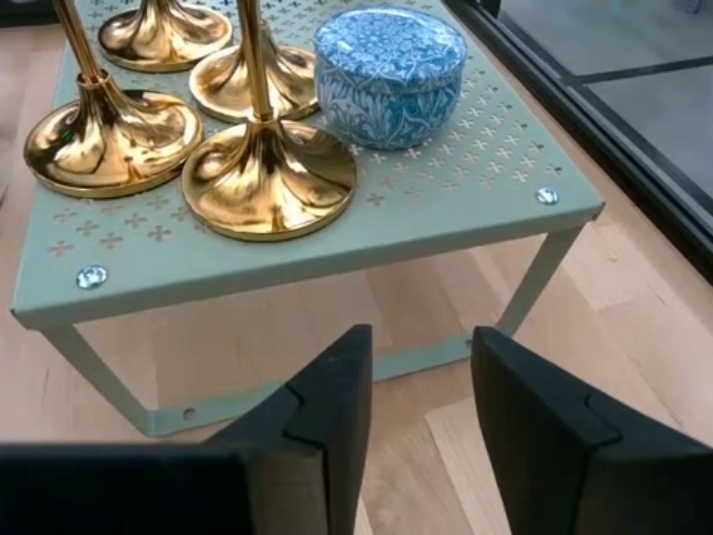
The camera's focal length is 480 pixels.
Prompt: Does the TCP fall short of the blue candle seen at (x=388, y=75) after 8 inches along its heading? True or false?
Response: false

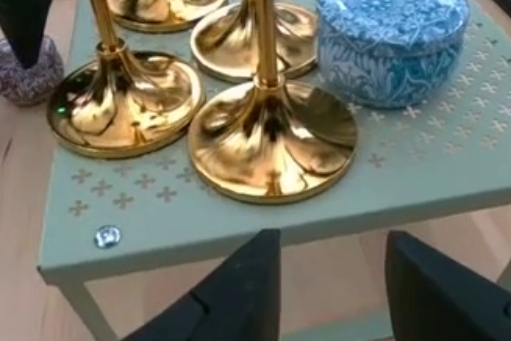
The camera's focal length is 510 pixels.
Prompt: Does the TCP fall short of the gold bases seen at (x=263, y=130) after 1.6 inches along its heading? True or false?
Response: true

